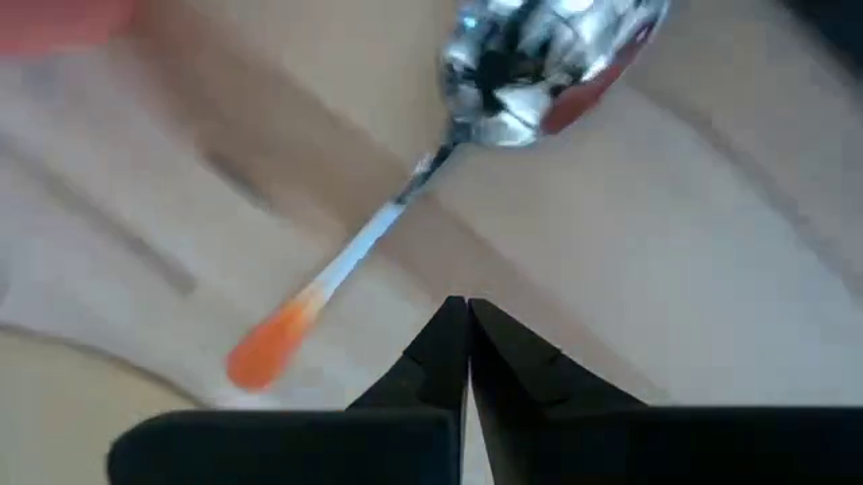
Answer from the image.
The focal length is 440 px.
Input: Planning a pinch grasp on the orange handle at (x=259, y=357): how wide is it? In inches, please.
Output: That'd be about 0.7 inches.
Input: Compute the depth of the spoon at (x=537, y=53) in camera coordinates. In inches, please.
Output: Its depth is about 4.4 inches.
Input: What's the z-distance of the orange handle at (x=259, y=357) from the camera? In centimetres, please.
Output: The depth is 18.4 centimetres.
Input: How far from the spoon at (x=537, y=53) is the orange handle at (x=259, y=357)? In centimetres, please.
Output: About 15.6 centimetres apart.
